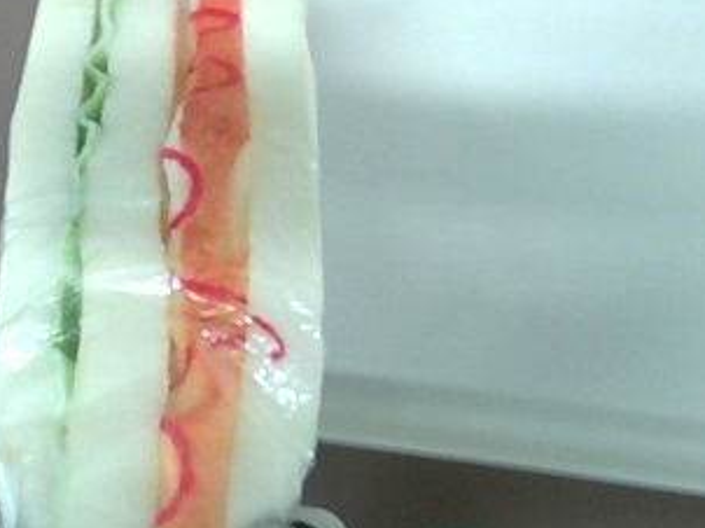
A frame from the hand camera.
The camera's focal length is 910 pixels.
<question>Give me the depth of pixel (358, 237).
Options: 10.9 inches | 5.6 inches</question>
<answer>10.9 inches</answer>
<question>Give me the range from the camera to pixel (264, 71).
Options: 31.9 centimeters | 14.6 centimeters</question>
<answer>14.6 centimeters</answer>
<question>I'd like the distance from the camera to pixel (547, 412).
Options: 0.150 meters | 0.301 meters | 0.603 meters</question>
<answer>0.301 meters</answer>
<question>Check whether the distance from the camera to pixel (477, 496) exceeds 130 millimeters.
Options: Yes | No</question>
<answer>Yes</answer>
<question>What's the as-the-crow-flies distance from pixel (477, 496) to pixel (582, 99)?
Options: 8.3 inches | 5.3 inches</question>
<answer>5.3 inches</answer>
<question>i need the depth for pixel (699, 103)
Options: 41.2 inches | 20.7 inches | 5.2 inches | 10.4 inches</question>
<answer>10.4 inches</answer>
